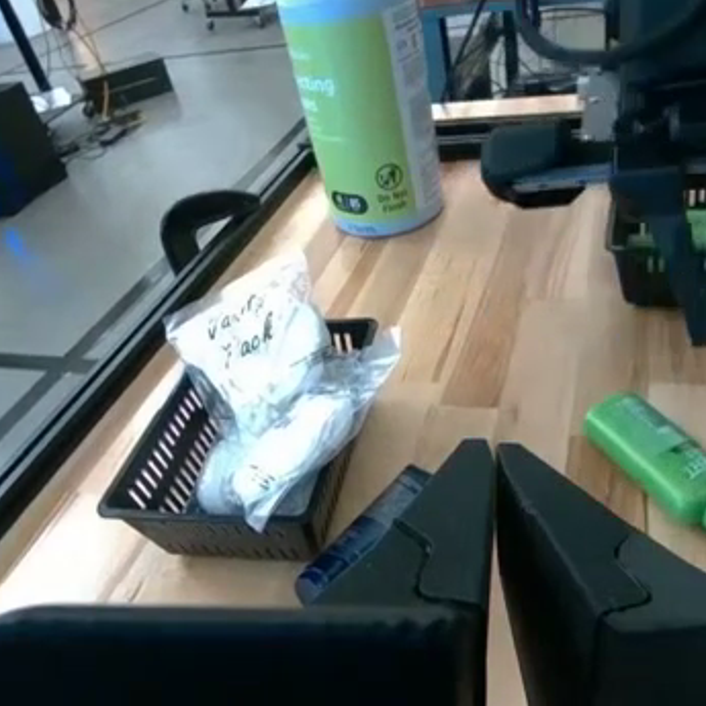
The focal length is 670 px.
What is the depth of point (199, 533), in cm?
33.4
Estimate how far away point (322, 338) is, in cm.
38.1
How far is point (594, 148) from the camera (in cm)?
30.8
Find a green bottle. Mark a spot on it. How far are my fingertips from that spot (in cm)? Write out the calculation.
Where the fingertips would meet: pixel (489, 484), depth ≈ 11.0 cm
Green bottle: pixel (670, 463), depth ≈ 33.0 cm
Ahead = object depth - fingertip depth = 33.0 - 11.0 = 22.0 cm
Right of the fingertips ≈ 11.1 cm
Down from the fingertips ≈ 2.9 cm
Distance = sqrt(ahead^2 + right^2 + down^2) = sqrt(22.0^2 + 11.1^2 + 2.9^2) = 24.8 cm
